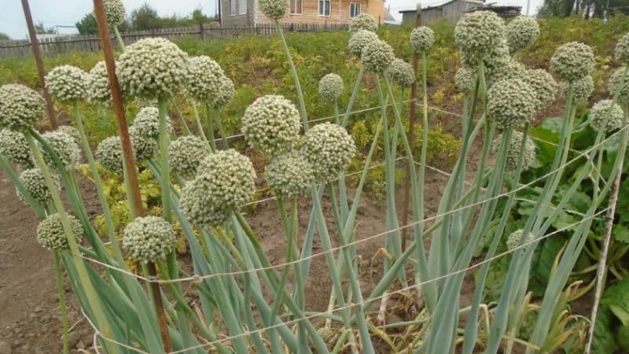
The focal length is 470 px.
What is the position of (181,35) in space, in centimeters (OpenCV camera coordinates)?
(-332, -352, 1161)

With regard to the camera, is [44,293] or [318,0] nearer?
[44,293]

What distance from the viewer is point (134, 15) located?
30.2 m

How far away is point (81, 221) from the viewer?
3.63ft

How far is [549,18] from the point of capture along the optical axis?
27.5ft

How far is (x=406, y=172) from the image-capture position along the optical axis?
2.55 metres

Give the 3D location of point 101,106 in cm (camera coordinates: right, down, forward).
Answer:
(-49, -16, 108)

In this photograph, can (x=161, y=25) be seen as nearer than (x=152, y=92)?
No

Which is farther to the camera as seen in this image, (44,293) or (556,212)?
(44,293)

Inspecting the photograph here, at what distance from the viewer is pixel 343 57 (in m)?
6.58

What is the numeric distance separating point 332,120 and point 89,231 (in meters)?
3.43

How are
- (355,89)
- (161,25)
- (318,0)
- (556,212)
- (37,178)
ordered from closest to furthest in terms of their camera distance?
1. (37,178)
2. (556,212)
3. (355,89)
4. (318,0)
5. (161,25)

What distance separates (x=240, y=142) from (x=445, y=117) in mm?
2070

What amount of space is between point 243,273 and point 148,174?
2.98 metres

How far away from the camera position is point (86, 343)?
2.30 meters

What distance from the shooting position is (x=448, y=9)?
2091 cm

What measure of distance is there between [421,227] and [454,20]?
10.0 metres

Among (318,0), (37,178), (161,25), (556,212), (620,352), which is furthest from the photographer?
(161,25)

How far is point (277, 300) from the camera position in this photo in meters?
1.12

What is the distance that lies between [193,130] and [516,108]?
13.8ft

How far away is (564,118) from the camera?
1.30 metres

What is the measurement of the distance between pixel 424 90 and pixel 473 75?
1.72 feet

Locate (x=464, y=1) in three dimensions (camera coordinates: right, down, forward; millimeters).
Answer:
(7203, -8413, 22391)
